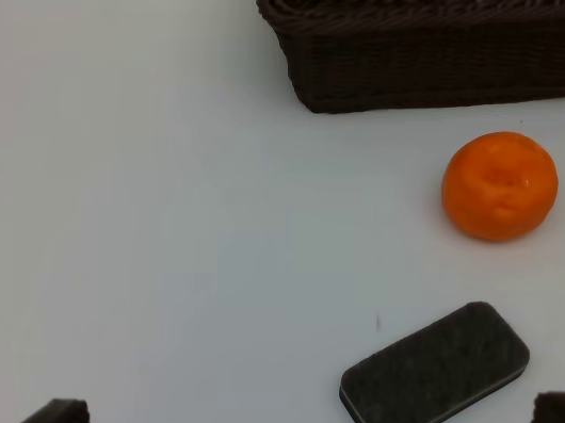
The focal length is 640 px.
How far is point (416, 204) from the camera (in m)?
0.471
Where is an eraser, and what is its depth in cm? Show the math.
Pixel: (435, 375)
Edge pixels: (354, 419), (510, 327)
Size in the image = √((510 - 354)² + (419 - 327)²) = 181 px
Real size ≈ 11.3 cm
Depth = focal length · real size / size in the image = 640 · 11.3 / 181 = 40.0 cm
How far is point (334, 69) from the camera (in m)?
0.475
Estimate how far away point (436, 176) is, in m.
0.487
